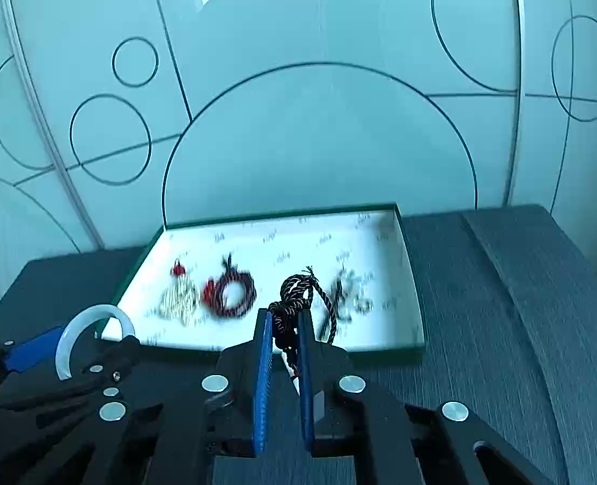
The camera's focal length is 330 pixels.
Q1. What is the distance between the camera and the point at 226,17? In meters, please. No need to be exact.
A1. 0.33 m

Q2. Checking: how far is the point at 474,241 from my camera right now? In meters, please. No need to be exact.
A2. 0.37 m

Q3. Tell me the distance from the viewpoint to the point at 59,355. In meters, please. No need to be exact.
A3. 0.17 m

